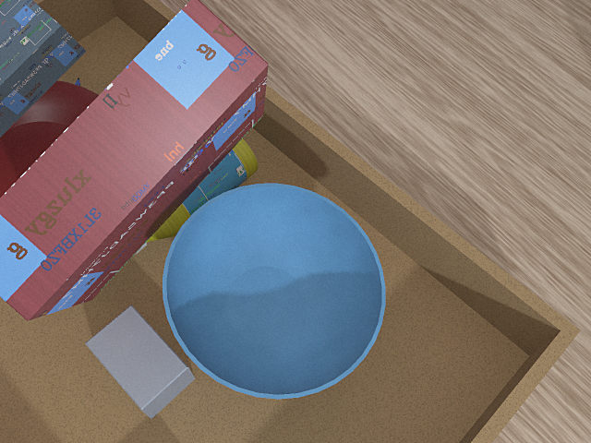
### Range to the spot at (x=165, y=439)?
51.2 cm.

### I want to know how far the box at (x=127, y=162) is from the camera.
39.6 cm.

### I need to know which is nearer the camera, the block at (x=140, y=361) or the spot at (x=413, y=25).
The block at (x=140, y=361).

